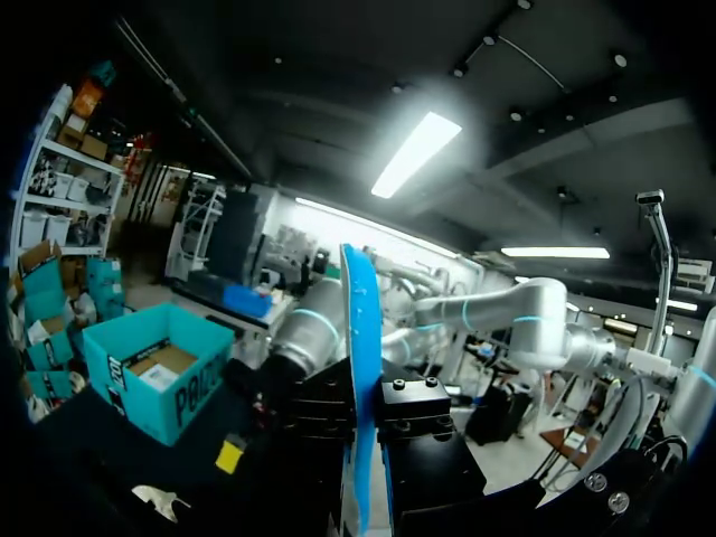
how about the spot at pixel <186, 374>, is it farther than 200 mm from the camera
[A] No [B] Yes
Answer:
B
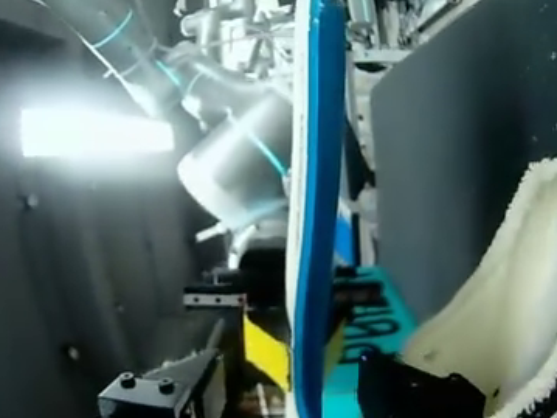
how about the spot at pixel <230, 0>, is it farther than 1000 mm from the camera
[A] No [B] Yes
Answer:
B
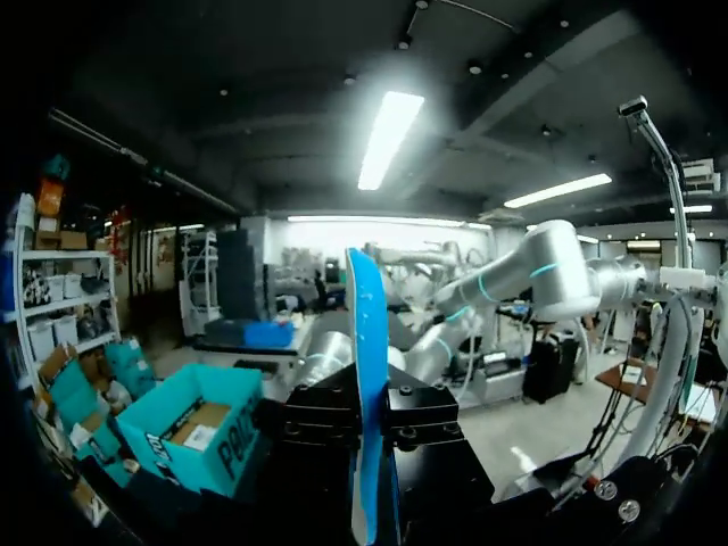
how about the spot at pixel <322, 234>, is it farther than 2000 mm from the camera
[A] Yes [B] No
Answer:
A
